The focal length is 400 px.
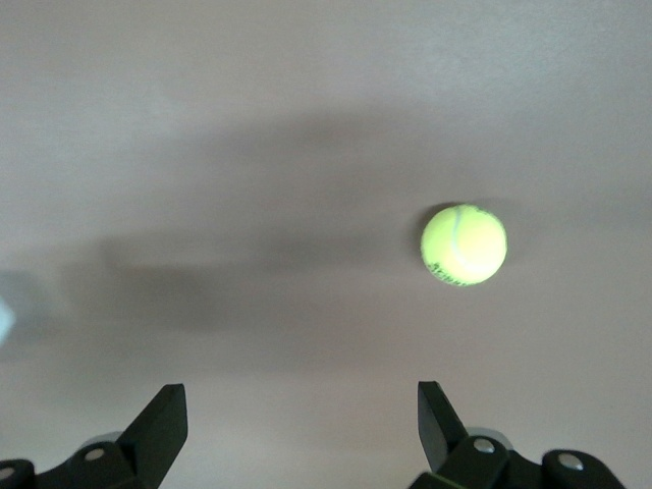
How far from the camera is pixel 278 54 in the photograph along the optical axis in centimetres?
33.1

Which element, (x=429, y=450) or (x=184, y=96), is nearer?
(x=429, y=450)

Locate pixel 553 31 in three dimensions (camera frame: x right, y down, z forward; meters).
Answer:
(0.168, -0.161, 0.292)

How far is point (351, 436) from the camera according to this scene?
1.527 ft

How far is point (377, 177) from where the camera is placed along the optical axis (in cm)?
35.3

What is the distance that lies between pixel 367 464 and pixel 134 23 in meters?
0.53

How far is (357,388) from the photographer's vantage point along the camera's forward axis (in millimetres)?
439

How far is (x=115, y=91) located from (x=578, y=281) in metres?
0.46

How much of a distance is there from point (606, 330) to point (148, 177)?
46.6 centimetres

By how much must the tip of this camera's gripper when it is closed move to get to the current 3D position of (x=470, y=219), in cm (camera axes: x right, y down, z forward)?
(12.2, -8.1, 14.5)

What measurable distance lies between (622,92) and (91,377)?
0.64m

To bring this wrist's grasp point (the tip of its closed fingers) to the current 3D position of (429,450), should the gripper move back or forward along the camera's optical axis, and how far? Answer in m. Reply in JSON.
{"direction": "back", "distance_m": 0.030}

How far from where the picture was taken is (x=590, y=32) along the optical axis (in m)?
0.29

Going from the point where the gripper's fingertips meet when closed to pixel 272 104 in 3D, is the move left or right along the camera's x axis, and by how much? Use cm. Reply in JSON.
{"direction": "left", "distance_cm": 3.9}

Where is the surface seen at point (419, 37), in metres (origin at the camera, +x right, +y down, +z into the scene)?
(0.071, -0.165, 0.309)

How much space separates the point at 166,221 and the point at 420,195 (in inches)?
10.10

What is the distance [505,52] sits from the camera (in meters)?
0.30

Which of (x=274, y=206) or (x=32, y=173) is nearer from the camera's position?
(x=274, y=206)

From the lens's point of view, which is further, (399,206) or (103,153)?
(103,153)

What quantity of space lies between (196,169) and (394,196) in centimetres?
19.2

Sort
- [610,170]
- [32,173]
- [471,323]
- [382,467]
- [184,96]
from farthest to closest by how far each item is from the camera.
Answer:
1. [382,467]
2. [32,173]
3. [471,323]
4. [184,96]
5. [610,170]

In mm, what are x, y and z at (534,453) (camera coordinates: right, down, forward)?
(226, 228, 428)

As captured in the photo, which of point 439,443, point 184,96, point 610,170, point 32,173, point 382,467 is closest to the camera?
point 439,443

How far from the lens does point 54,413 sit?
54.0 cm

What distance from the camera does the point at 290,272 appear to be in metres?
0.40

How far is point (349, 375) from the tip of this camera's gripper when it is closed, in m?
0.29

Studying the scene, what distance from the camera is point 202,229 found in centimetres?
40.3
